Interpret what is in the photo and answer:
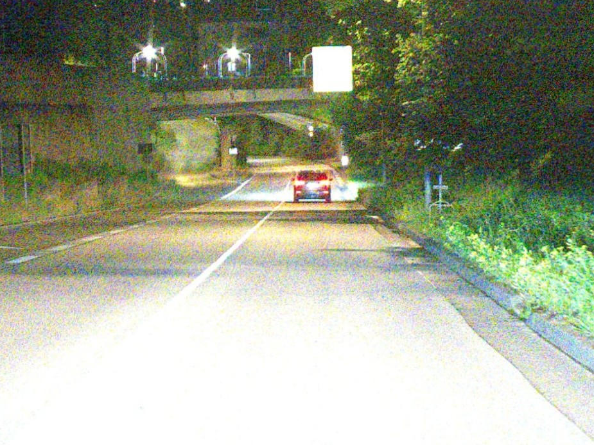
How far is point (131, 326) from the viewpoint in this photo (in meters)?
21.4

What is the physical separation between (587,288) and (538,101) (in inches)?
904

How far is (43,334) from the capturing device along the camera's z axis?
66.6ft

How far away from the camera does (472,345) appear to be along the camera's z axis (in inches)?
768

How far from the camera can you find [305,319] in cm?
2269

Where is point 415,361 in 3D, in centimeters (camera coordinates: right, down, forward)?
(96, 112, 1778)

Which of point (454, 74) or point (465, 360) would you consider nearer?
point (465, 360)

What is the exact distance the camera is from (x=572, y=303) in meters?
21.0

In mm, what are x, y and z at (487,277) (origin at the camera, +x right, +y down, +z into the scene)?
(2635, 759, 30438)

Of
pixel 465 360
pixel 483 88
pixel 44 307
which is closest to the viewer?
pixel 465 360

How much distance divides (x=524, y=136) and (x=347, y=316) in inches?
836

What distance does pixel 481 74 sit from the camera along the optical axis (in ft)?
145

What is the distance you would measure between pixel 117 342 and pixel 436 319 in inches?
178

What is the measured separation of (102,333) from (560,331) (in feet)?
13.9

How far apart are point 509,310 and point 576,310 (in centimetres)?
370

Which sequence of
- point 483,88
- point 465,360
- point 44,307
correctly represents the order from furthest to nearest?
point 483,88 → point 44,307 → point 465,360

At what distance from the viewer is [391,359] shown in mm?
18072

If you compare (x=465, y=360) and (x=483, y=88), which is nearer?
(x=465, y=360)

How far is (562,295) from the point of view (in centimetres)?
2139

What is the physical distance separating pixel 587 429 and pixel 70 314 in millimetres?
11033

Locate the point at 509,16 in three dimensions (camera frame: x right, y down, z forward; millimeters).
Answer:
(4094, -3931, 42278)

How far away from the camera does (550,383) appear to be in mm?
16191

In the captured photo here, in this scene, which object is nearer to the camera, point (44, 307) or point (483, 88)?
point (44, 307)
